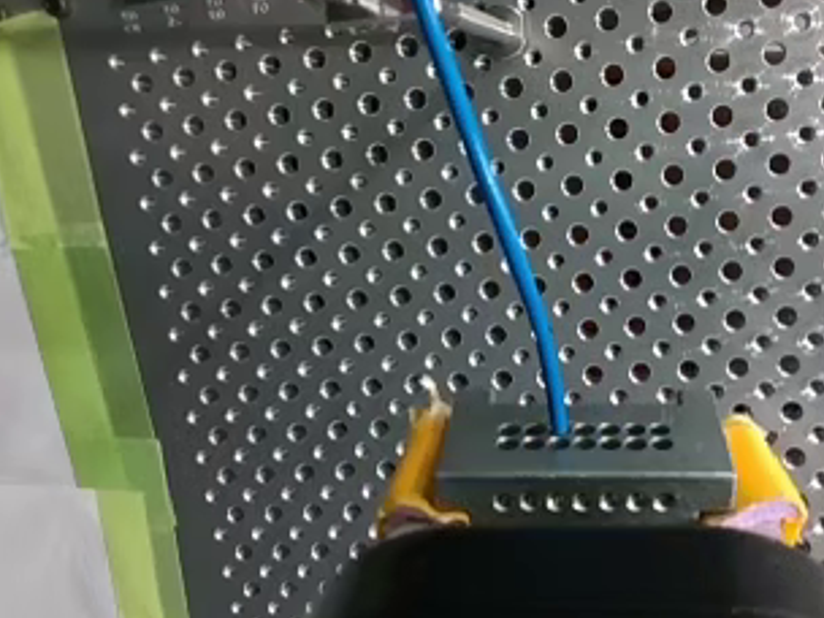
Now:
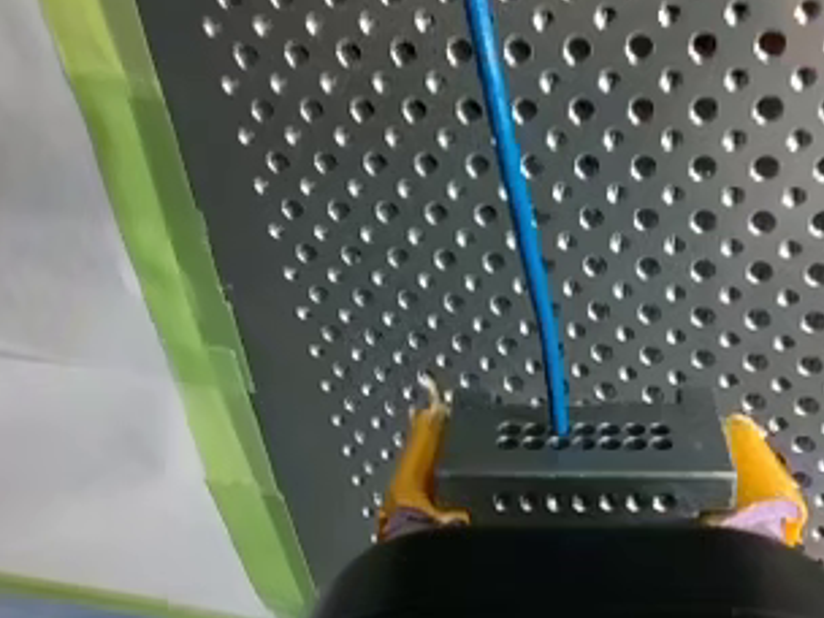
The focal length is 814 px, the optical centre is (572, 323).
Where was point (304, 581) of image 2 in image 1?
out of view
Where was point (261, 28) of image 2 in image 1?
[273, 610]
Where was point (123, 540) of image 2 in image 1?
out of view
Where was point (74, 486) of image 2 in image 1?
out of view
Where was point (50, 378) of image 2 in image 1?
out of view
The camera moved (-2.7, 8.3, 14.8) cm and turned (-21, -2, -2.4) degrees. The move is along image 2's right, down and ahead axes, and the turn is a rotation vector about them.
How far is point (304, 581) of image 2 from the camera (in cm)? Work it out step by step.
Same point in image 1: out of view, so can't triangulate
Estimated depth ≈ 47.2 cm
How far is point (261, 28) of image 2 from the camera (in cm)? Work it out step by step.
Same point in image 1: (273, 610)
Lens distortion: small
With the camera's turn undone = (273, 610) rotated by (21, 2, 2.4) degrees = (315, 288)
Parallax in y = 288 - 28 = 260 px
Pixels from centre = 288 - 323 = -35 px
Depth = (focal length · move down - pixels from centre · move ahead) / parallax = (814 · 8.3 - (-35) · 14.8) / 260 = (6756.2 - (-518)) / 260 = 7274.2 / 260 = 28.0 cm
